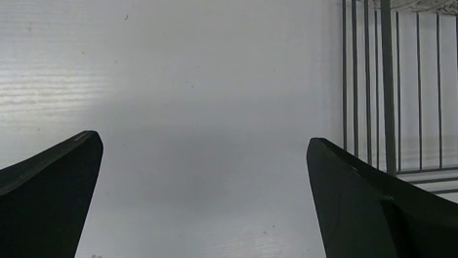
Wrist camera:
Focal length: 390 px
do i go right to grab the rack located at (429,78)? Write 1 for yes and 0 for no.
1

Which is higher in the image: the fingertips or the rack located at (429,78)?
The rack located at (429,78)

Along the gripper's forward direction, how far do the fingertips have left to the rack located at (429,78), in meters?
Roughly 0.23 meters

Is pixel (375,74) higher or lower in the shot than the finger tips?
Higher

